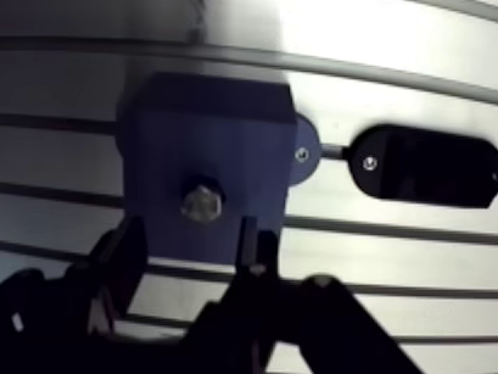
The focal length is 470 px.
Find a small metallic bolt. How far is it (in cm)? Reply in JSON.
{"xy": [201, 207], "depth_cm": 20.0}
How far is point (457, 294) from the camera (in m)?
0.331
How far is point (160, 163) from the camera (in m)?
0.199
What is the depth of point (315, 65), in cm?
25.6
